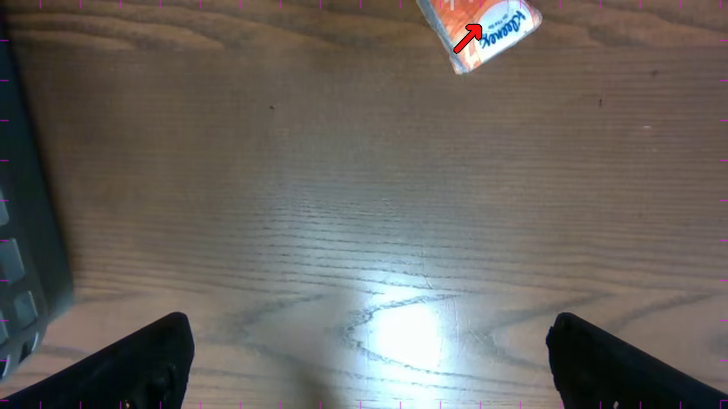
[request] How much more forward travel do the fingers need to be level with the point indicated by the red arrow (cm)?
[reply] 16.0
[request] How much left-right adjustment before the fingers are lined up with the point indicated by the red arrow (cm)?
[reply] 6.3 to the right
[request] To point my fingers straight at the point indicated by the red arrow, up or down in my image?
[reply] up
